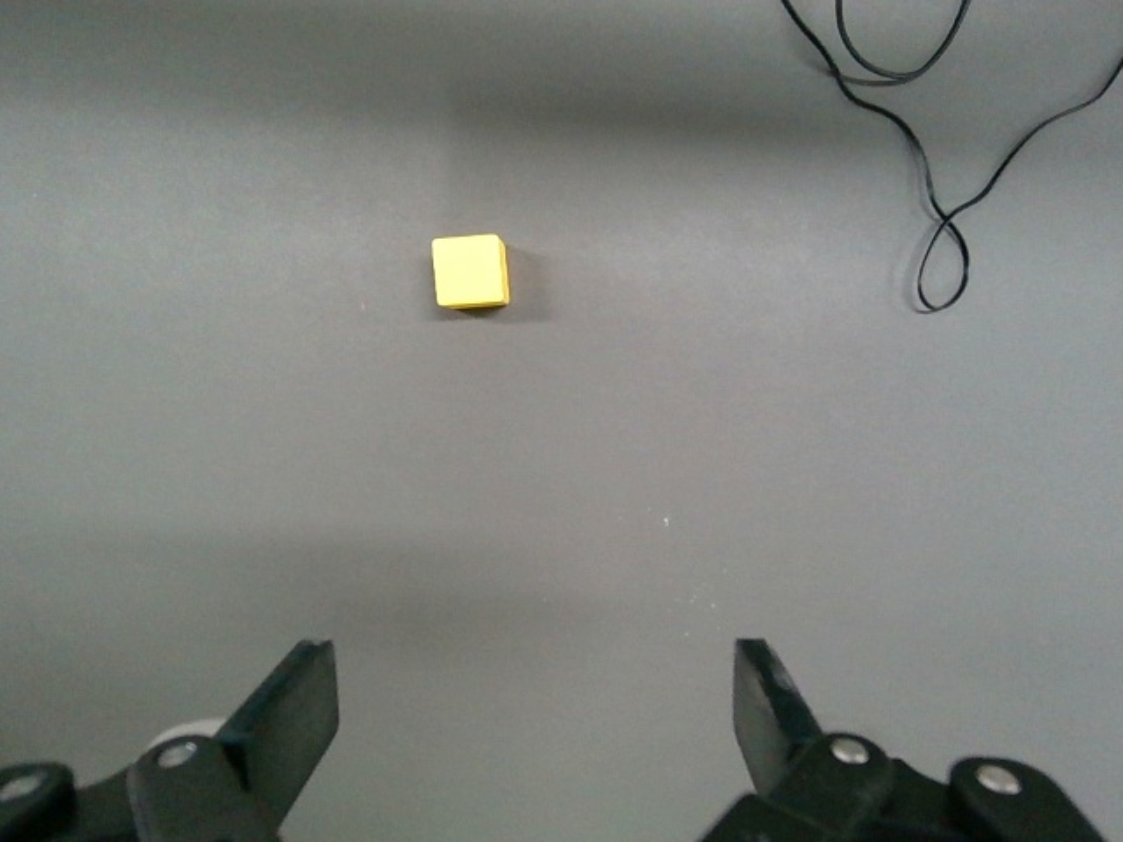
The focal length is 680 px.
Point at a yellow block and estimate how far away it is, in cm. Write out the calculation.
Pixel: (469, 264)
Edges: (435, 274), (505, 269)
Apparent size = √((505 − 435)² + (274 − 269)²) = 70 px
Physical size ≈ 5.2 cm
Depth = focal length × physical size / apparent size = 680 × 5.2 / 70 = 50.5 cm
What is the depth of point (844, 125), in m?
0.537
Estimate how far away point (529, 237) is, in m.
0.552
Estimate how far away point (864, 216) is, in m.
0.544
